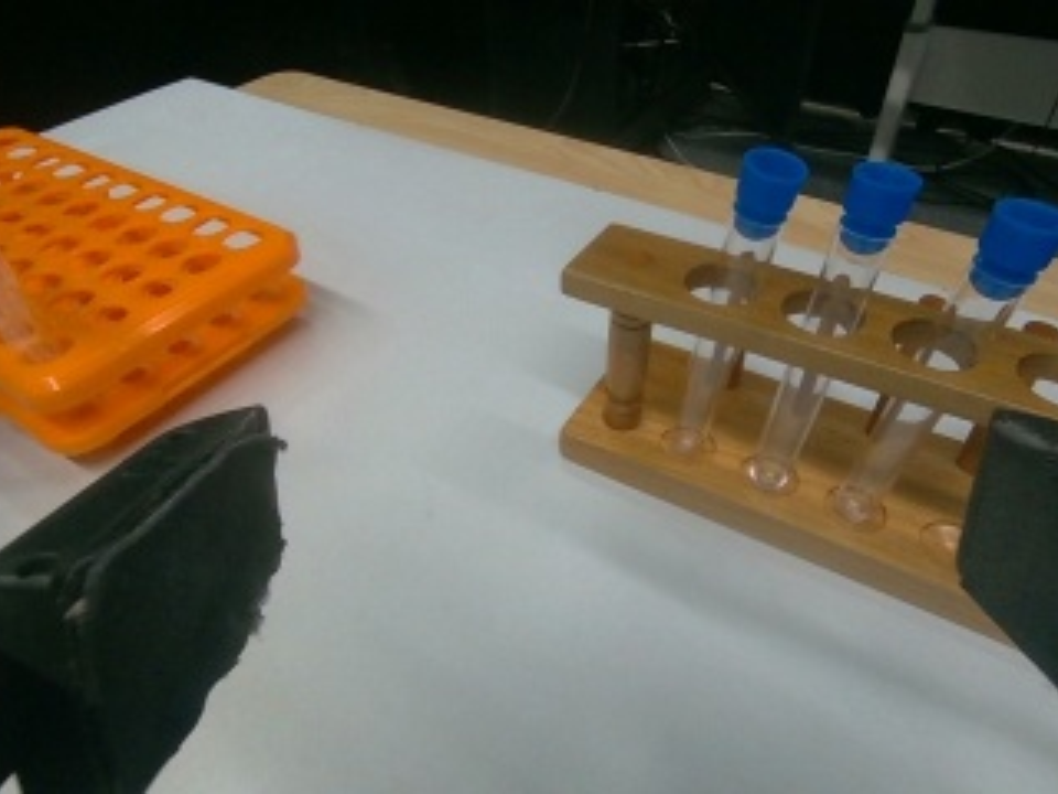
<question>Counting pixel columns from the left edge, does the blue cap seen at (x=1029, y=226) come before the middle column?</question>
<answer>no</answer>
<question>Say the orange rack seen at (x=157, y=282) is blown leftward. Does it drift toward the middle or the edge of the image?</question>
<answer>the edge</answer>
<question>For a grab at the centre of this view, which way would the grab be too far relative to the blue cap seen at (x=1029, y=226), left or right?</question>
<answer>left</answer>
